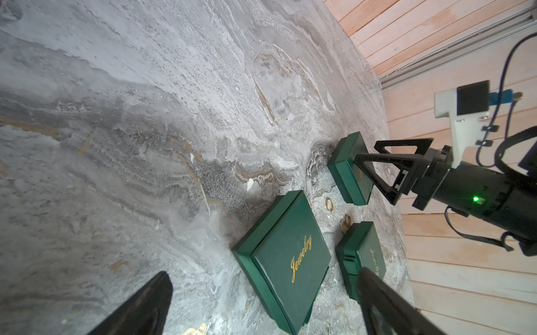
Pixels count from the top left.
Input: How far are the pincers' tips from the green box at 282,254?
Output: approx. 6.3 cm
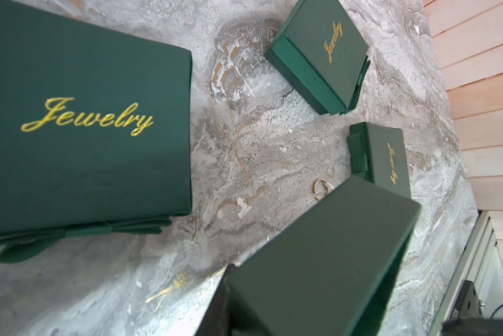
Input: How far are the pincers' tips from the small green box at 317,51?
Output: approx. 16.0 cm
